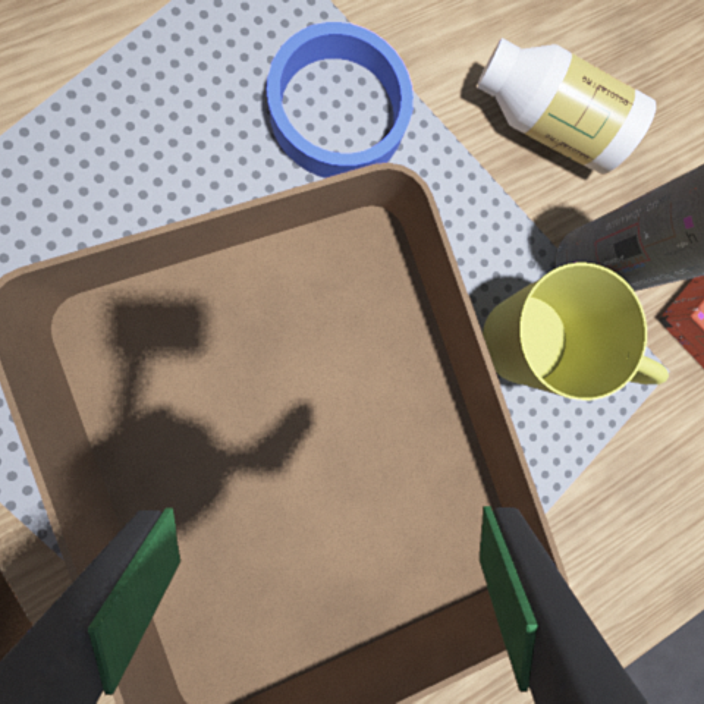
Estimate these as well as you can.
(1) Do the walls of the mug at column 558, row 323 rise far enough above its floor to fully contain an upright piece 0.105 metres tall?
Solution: nope
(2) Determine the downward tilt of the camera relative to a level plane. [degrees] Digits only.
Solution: 83
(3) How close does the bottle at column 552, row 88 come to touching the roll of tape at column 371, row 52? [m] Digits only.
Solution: 0.046
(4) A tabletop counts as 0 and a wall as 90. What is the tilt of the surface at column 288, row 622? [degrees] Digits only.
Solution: 0
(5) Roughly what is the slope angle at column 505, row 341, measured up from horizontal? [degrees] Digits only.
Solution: 84
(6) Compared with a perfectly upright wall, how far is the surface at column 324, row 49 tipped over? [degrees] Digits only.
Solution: 0
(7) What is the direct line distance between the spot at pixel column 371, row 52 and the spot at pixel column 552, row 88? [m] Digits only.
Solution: 0.116
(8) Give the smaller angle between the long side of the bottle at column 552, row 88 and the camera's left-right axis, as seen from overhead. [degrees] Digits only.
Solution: 24
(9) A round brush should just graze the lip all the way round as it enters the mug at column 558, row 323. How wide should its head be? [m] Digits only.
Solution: 0.073
